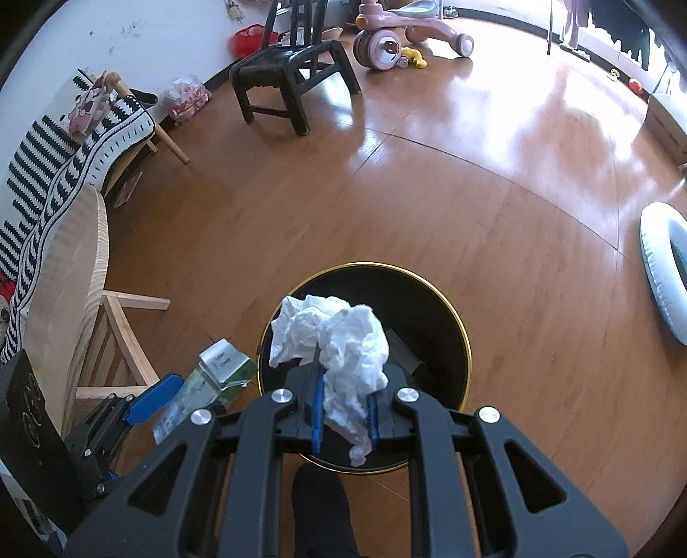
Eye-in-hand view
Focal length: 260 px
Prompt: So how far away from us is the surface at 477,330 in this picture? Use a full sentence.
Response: The estimated depth of the surface at 477,330 from the camera is 49.0 cm.

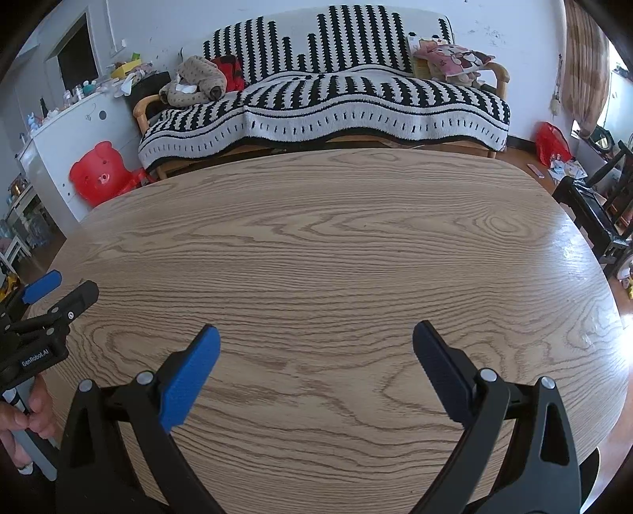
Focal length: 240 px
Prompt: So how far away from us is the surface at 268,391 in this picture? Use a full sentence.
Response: The estimated depth of the surface at 268,391 from the camera is 17.0 cm.

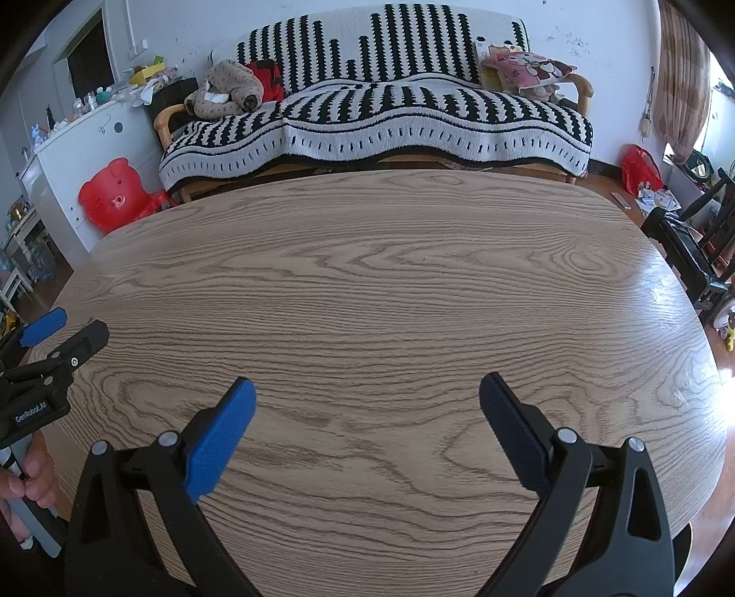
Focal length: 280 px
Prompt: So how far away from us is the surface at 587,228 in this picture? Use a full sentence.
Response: The estimated depth of the surface at 587,228 from the camera is 28.7 cm.

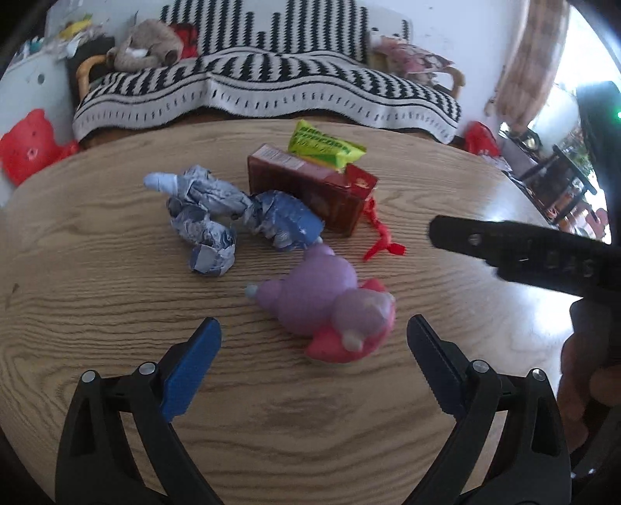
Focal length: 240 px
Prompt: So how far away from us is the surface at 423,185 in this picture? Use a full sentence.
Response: The estimated depth of the surface at 423,185 from the camera is 27.4 cm.

